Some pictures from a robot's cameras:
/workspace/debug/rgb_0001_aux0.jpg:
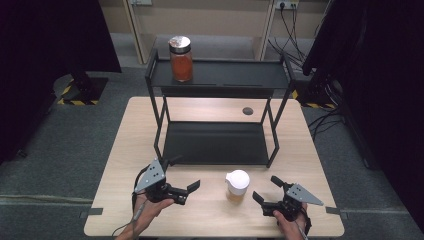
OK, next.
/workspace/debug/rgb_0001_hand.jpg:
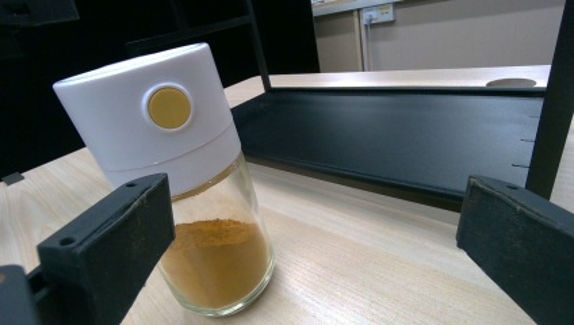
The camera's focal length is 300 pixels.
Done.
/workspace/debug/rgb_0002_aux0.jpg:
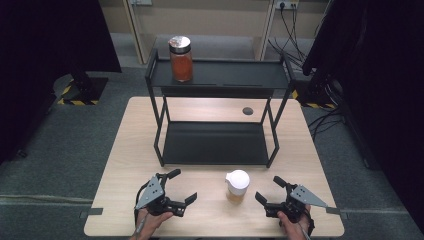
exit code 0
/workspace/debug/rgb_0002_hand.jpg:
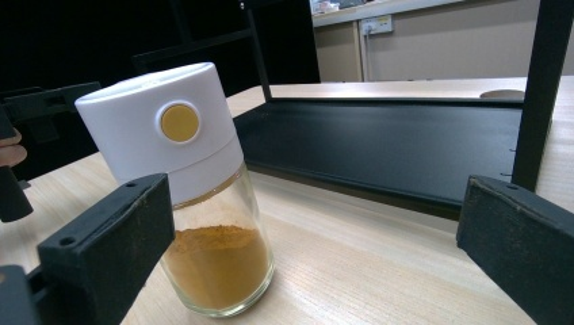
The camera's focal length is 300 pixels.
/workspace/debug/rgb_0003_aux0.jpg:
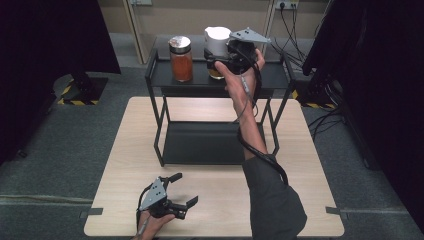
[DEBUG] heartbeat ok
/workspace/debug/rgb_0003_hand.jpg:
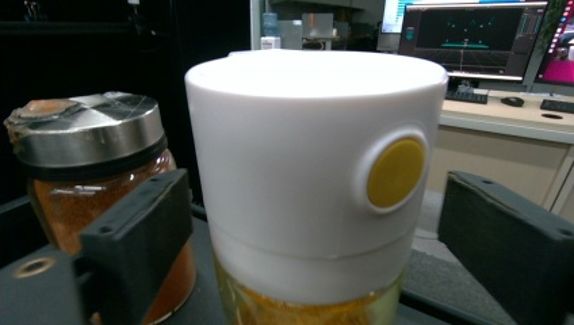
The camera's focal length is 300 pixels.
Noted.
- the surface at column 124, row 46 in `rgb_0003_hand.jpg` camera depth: 120.8 cm
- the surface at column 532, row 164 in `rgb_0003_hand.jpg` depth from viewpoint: 120.5 cm
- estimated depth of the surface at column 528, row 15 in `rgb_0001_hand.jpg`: 116.4 cm
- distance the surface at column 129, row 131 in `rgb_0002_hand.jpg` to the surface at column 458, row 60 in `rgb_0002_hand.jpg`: 157.5 cm
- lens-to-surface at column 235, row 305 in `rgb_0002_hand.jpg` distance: 10.3 cm
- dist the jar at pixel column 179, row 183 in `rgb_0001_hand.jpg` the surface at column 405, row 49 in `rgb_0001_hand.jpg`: 157.5 cm
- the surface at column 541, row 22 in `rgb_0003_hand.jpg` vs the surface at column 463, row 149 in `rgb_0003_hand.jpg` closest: The surface at column 463, row 149 in `rgb_0003_hand.jpg`
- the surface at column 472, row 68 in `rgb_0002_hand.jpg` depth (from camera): 132.7 cm
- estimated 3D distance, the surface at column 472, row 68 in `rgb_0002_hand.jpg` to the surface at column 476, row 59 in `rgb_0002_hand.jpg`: 4.3 cm
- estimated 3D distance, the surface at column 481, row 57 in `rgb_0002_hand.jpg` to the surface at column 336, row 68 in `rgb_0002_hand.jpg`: 67.8 cm
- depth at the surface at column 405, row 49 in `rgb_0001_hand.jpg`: 142.1 cm
